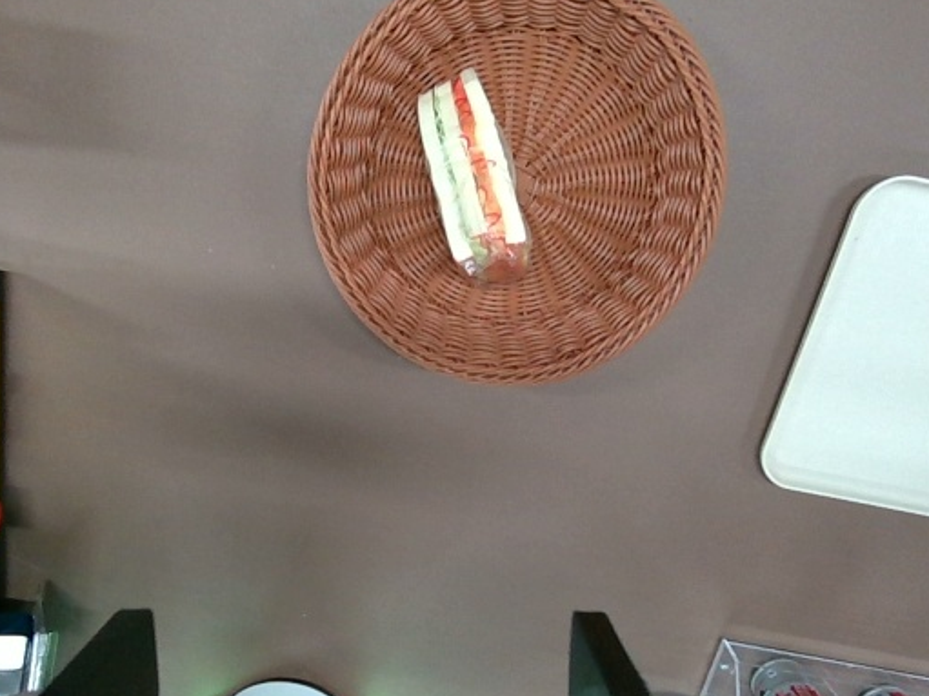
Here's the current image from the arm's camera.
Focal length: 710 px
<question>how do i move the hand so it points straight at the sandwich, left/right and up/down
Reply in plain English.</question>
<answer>That's 4.7 cm right and 15.0 cm up.</answer>
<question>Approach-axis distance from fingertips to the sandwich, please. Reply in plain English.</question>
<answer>About 32.6 cm along the axis.</answer>
